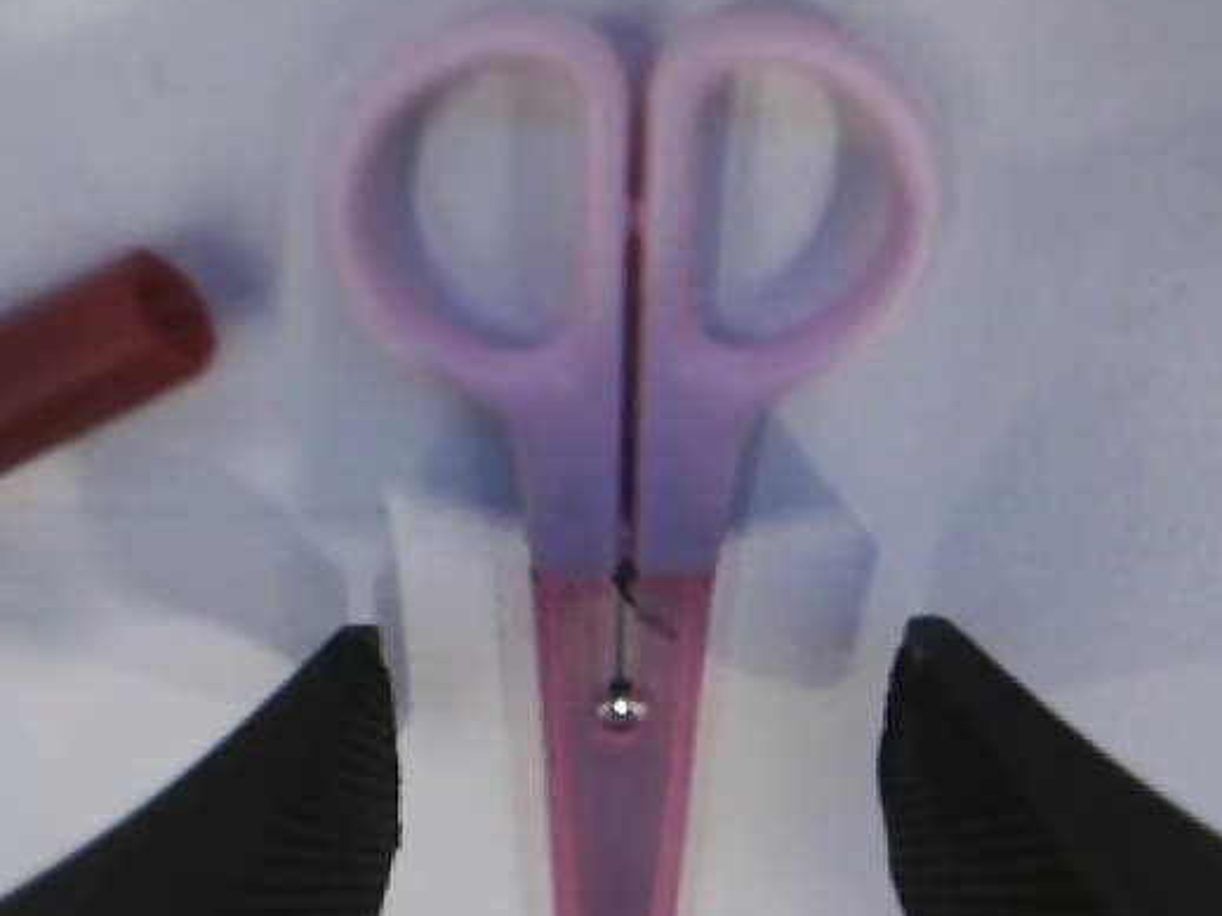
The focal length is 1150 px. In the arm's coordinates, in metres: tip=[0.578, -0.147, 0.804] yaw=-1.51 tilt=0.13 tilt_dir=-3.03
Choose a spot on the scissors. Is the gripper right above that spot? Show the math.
Scissors: pixel (632, 410)
Where the gripper would land: (634, 645)
Gap right in the image ≈ 0.000 m
Gap up in the image ≈ 0.026 m
Image right, in the arm's axes = (cos(yaw), sin(yaw)) = (cos(-1.51), sin(-1.51)) = (0.061, -0.998)
Image up, in the arm's axes = (-sin(yaw), cos(yaw)) = (0.998, 0.061)
Move = gap right × image right + gap up × image up = 0.000 × (0.061, -0.998) + 0.026 × (0.998, 0.061) = (0.026, 0.002) m
Goal = tip + move = (0.578, -0.147) + (0.026, 0.002) = (0.604, -0.145) m
Distance to move = √(0.026² + 0.002²) = 0.026 m
Lined up (within 0.02 m)? 0.026 ≥ 0.02, so no
